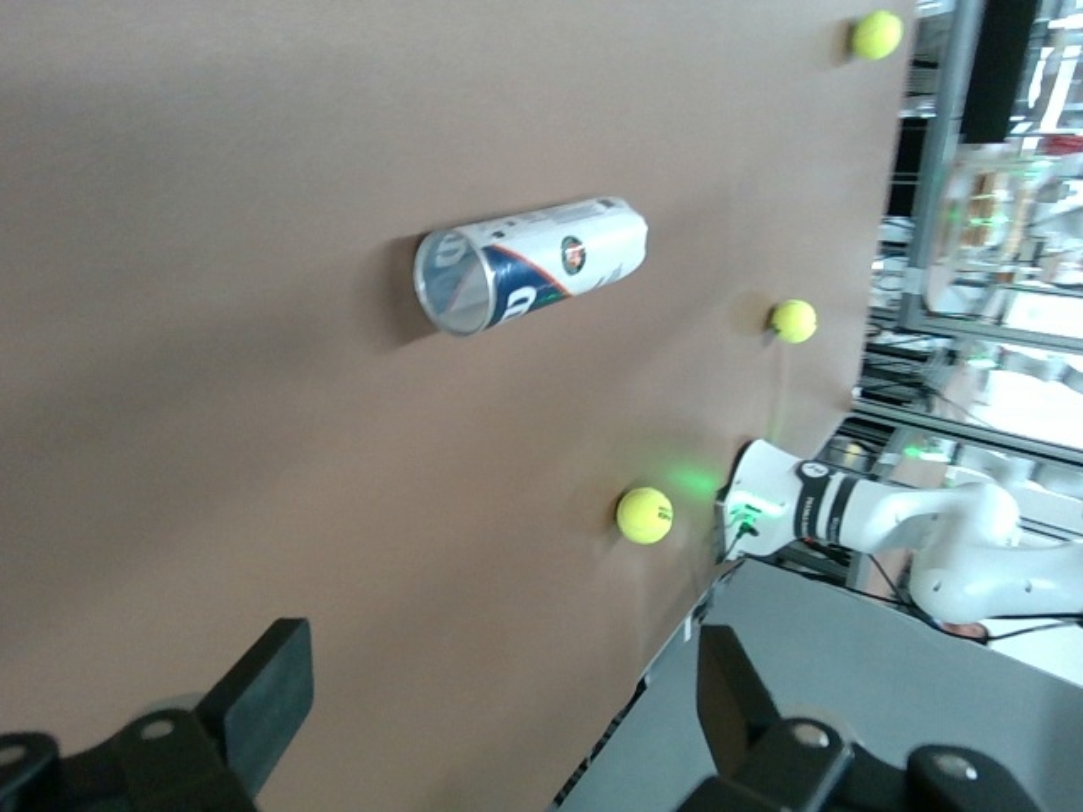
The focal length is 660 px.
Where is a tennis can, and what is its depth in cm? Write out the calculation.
Pixel: (532, 264)
Edges: (521, 213), (542, 307)
Apparent size = sqrt((542 - 521)^2 + (307 - 213)^2) = 96 px
Real size ≈ 7.2 cm
Distance = focal length * real size / apparent size = 660 * 7.2 / 96 = 49.5 cm
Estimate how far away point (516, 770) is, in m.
0.772
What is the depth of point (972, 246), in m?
2.030
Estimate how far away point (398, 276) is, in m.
0.467
